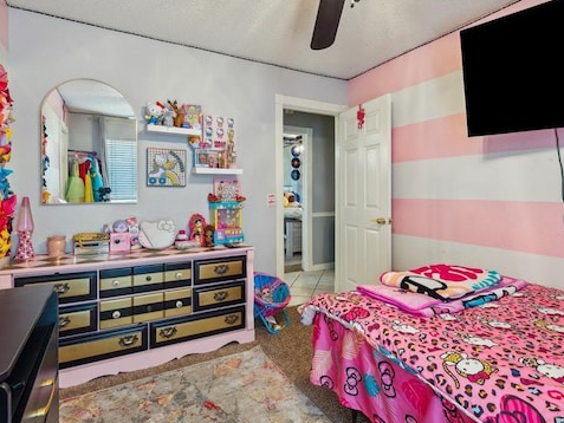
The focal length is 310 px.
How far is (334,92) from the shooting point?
351 centimetres

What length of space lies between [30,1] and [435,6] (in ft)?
9.06

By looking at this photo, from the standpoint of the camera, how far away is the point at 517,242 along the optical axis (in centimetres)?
224

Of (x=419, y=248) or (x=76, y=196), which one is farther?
(x=419, y=248)

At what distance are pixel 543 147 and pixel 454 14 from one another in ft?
3.70

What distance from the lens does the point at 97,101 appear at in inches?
92.1

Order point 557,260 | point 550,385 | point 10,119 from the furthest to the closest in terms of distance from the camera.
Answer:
point 557,260
point 10,119
point 550,385

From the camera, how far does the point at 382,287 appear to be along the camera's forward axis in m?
1.76

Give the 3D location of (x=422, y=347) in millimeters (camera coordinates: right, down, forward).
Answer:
(514, 498, 1195)

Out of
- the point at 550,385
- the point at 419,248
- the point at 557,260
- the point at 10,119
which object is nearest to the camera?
the point at 550,385

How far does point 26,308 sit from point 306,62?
9.71 feet

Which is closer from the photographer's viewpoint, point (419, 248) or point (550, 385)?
point (550, 385)

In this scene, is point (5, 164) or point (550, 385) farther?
point (5, 164)

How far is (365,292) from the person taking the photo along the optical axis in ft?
5.69

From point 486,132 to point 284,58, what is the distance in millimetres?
1830

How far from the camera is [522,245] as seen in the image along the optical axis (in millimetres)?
2216

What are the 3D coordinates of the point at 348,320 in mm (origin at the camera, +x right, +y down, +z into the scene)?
(309, 511, 1516)

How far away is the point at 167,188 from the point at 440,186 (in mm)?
2319

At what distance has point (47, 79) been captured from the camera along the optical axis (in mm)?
2160

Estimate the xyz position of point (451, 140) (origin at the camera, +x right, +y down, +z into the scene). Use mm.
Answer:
(1373, -588, 2577)

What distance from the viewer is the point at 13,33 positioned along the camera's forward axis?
80.2 inches

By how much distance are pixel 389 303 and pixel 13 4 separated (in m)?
3.02

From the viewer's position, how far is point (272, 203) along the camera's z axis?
10.4ft
